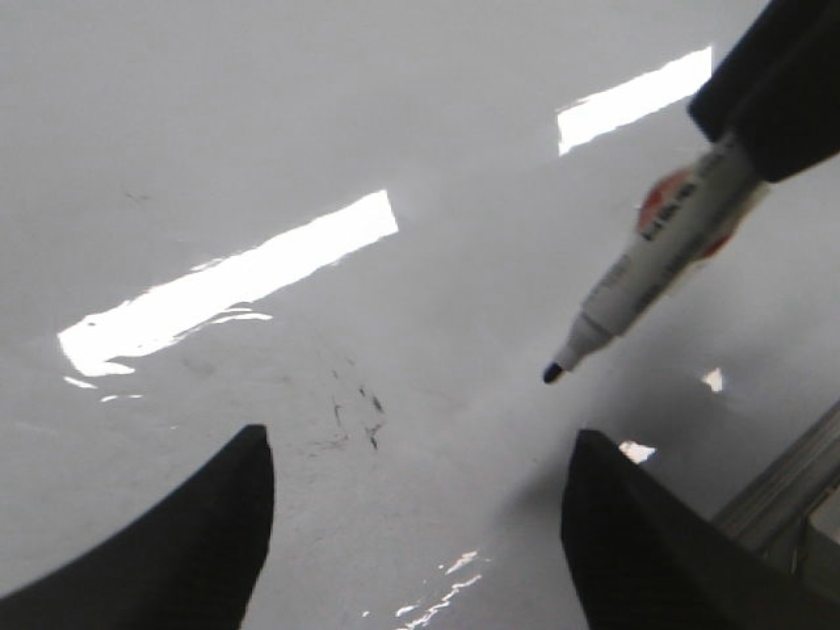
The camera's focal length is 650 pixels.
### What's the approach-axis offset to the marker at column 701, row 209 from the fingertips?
7.4 centimetres or so.

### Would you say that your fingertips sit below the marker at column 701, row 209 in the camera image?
Yes.

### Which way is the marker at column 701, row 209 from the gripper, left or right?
For the marker at column 701, row 209, it's right.

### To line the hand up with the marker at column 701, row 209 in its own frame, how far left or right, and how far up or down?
The gripper should go 7.7 centimetres right and 3.0 centimetres up.

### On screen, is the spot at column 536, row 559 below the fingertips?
Yes.

